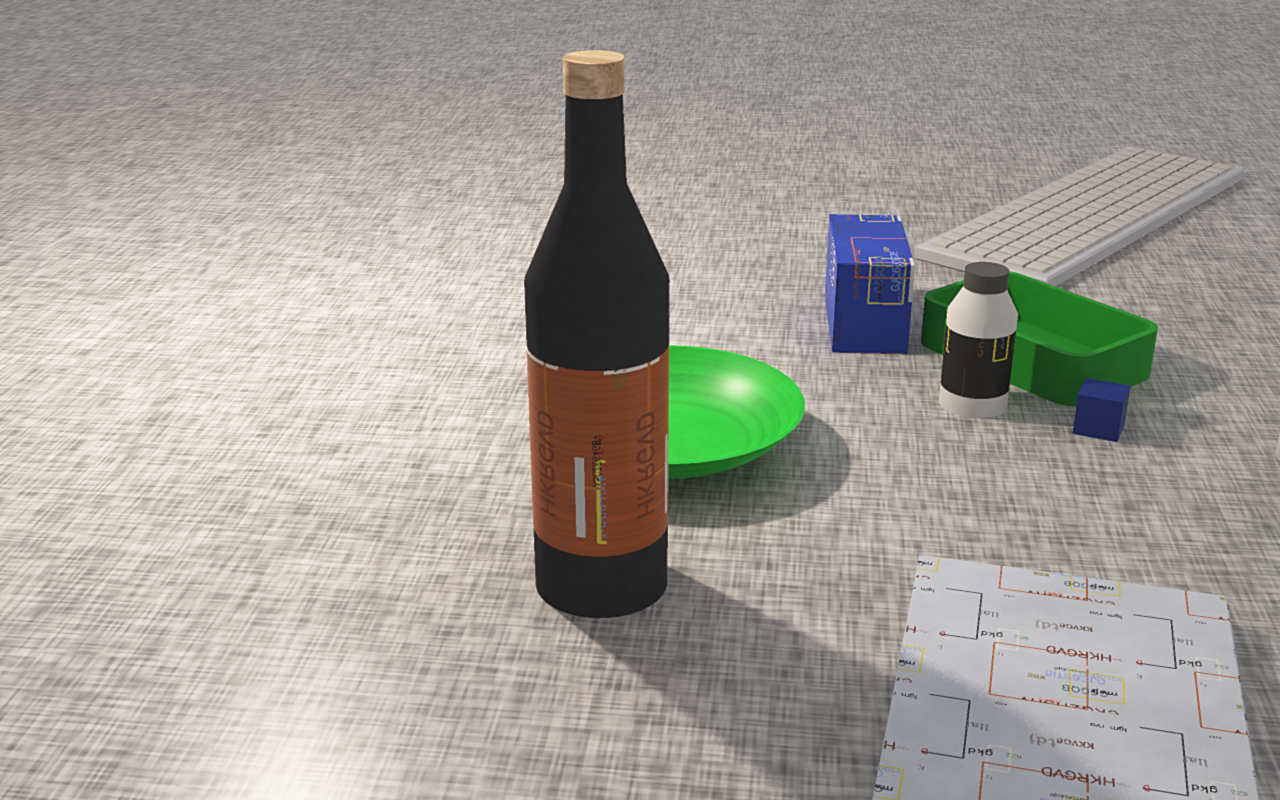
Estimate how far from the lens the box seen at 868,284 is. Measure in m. 1.12 metres
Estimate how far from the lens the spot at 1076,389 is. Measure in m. 1.05 metres
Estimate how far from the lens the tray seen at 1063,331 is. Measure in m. 1.16 metres
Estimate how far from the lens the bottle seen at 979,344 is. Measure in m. 1.01 metres
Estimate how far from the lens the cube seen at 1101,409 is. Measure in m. 1.00 metres
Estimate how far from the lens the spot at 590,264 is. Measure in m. 0.73 metres
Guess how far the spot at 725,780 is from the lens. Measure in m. 0.69 metres
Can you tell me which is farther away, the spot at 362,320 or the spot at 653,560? The spot at 362,320
